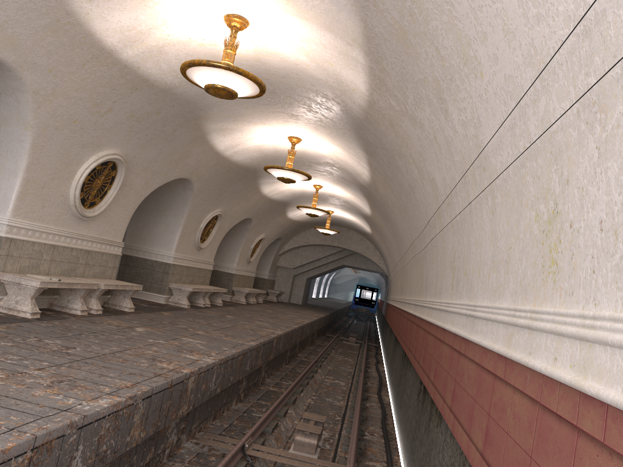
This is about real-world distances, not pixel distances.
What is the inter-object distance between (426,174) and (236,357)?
3718 millimetres

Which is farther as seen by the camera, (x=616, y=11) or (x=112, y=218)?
(x=112, y=218)

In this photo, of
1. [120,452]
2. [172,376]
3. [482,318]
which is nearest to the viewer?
[482,318]

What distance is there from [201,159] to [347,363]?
9.12 metres

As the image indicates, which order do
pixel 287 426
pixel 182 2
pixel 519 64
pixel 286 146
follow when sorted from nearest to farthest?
pixel 519 64 → pixel 182 2 → pixel 287 426 → pixel 286 146

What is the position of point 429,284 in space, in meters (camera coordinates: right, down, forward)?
(1.55, 0.67, 7.05)

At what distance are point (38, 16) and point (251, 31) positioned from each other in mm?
2330

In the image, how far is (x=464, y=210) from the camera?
442 cm

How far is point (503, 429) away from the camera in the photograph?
2.60m

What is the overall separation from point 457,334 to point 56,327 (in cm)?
502

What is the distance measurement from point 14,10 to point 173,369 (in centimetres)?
395

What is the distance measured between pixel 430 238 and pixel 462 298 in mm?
2641

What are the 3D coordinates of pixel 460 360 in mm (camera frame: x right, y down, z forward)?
(1120, 959, 4061)

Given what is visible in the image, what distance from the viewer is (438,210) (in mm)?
5895

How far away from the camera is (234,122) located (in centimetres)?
1008

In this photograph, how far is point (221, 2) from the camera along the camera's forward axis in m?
5.98

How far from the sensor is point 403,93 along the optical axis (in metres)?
5.31

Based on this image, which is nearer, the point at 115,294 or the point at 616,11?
the point at 616,11

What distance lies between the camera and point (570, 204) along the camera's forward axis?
2075 millimetres

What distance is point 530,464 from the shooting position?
2.15 m

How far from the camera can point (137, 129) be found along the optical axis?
869cm

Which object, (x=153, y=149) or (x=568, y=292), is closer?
(x=568, y=292)

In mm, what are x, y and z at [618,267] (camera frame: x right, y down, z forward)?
(930, 102, 1635)
